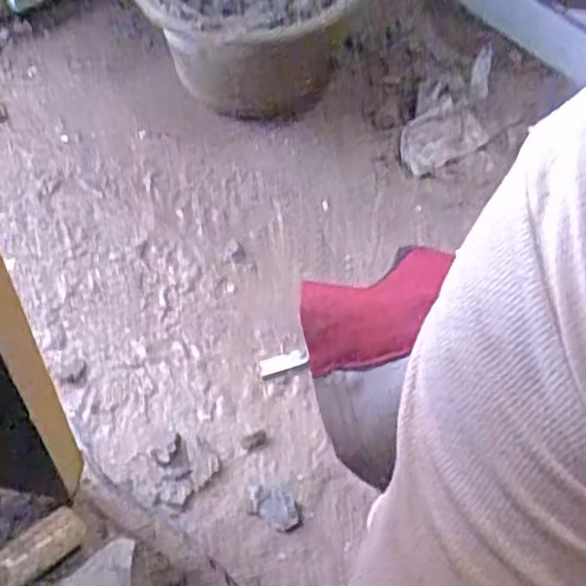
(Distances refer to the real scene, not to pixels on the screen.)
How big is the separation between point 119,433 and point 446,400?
0.529m

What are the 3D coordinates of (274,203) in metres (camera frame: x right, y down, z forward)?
(-0.020, -0.096, 0.881)

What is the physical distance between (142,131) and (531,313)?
76.5 centimetres

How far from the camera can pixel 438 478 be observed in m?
0.261

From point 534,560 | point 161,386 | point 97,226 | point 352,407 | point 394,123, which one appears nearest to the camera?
point 534,560

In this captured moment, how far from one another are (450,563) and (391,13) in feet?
2.722

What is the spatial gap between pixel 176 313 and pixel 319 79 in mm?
318

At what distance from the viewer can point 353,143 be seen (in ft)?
3.036

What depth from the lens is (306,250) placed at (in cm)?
87.1

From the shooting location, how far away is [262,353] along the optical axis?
0.791 m

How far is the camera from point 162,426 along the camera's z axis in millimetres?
744

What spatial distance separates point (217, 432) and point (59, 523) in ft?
0.540

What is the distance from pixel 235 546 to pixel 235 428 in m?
0.108

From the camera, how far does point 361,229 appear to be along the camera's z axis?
35.31 inches

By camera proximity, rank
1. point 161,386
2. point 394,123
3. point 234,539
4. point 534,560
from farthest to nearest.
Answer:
1. point 394,123
2. point 161,386
3. point 234,539
4. point 534,560

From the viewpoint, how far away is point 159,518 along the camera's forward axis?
698 millimetres

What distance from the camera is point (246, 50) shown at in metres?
0.853

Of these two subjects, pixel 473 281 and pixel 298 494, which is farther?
pixel 298 494

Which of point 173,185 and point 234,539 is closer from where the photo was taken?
point 234,539

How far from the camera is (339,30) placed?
0.894 metres

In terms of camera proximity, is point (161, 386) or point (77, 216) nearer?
point (161, 386)

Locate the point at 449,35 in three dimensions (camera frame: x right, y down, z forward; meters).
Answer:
(0.202, -0.334, 1.083)

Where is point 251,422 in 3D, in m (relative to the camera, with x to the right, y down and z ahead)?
(-0.038, 0.119, 0.749)
